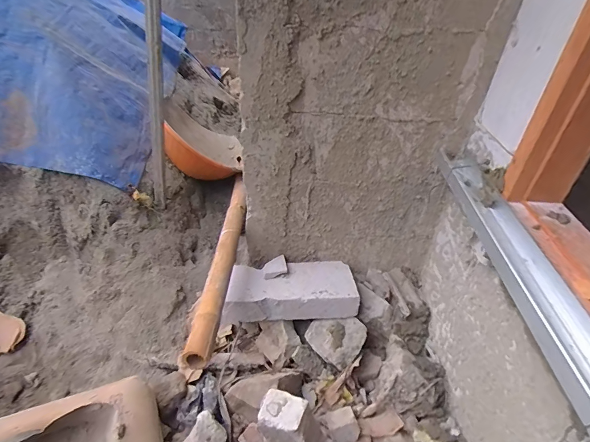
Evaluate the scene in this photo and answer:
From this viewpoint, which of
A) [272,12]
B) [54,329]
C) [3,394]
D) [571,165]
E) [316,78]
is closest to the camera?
[571,165]

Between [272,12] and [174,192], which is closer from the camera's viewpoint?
[272,12]

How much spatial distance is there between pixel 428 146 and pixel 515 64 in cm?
26.0

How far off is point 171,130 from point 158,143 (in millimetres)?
132

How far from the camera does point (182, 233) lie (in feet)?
3.895

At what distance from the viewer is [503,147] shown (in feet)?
2.494

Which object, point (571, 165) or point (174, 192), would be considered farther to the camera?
point (174, 192)

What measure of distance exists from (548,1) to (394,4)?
0.883ft

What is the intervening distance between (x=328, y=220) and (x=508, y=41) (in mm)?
605

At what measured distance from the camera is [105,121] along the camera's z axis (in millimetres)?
1009

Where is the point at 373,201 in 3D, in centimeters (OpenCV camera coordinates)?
(22.8, -5.6, 105.3)

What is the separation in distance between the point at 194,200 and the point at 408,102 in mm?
780

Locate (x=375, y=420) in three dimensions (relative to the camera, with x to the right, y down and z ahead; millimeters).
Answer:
(203, 506, 917)

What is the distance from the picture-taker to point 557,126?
631mm

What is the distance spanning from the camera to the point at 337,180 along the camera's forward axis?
1016 mm

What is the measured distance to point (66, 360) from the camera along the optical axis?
1017mm

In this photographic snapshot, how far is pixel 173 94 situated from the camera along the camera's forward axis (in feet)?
4.431

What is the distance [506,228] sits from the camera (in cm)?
72.7

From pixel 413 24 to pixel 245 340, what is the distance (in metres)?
0.927

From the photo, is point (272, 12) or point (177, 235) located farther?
point (177, 235)

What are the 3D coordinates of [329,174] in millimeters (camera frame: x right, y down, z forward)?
(96, -132, 1006)

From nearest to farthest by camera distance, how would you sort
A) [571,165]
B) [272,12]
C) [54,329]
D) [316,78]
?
[571,165] → [272,12] → [316,78] → [54,329]

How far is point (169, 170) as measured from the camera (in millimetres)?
1187
